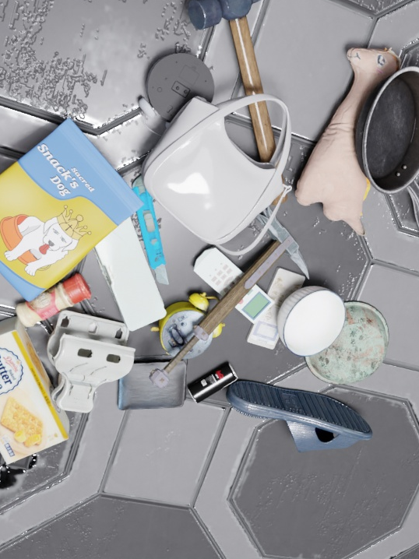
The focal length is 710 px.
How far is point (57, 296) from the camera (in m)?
1.045
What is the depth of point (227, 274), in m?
1.124
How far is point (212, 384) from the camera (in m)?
1.167
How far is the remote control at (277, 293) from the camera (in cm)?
117.7
